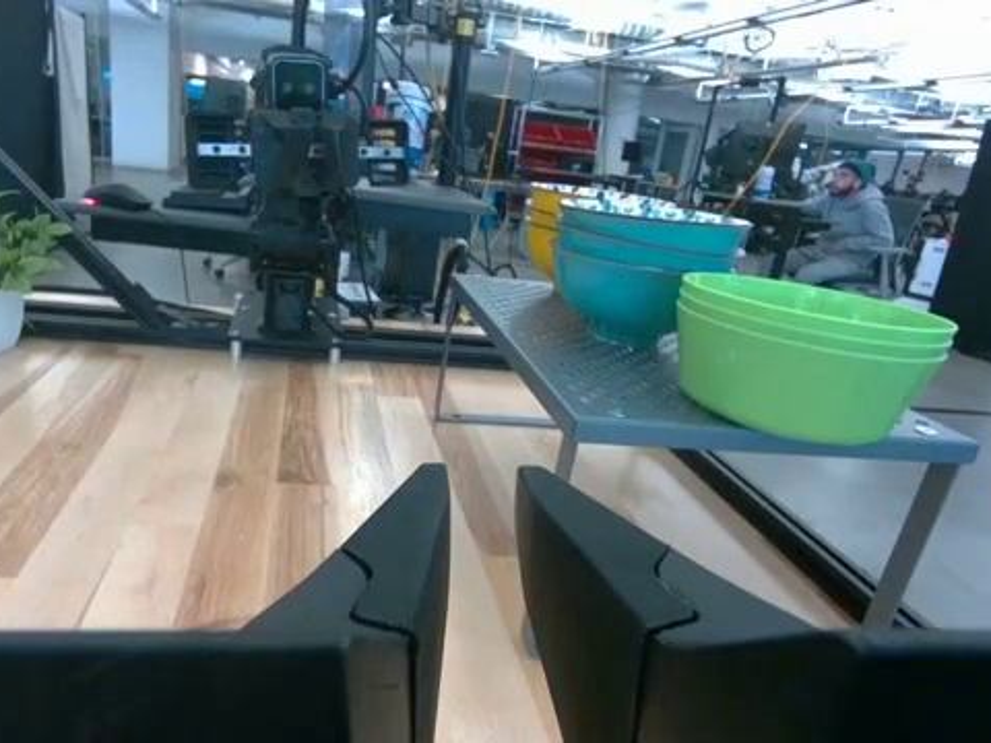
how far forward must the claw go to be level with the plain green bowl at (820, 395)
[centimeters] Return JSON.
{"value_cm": 17.7}
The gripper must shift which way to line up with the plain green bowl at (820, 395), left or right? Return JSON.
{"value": "right"}
